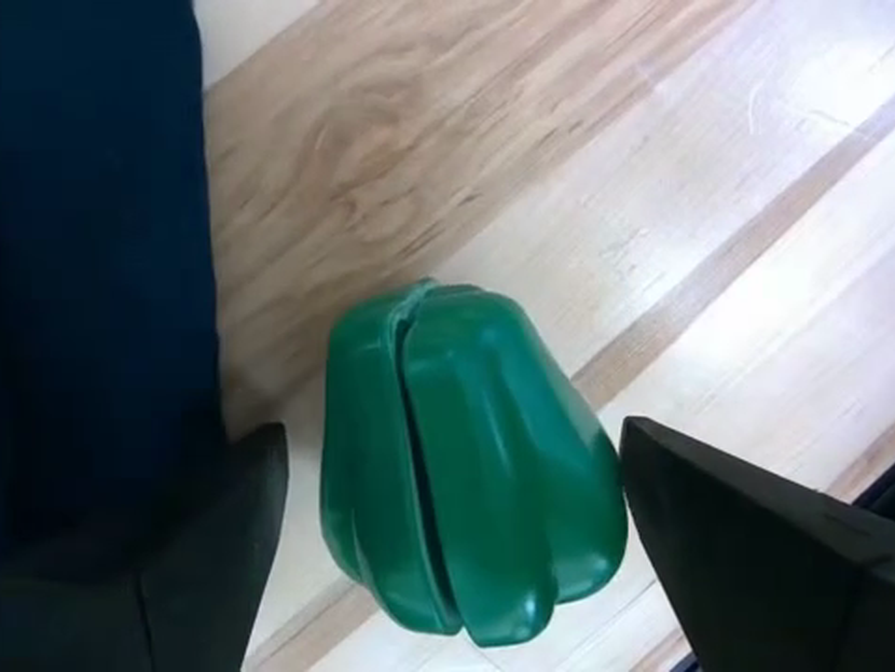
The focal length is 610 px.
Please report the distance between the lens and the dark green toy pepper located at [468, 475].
8.9 cm

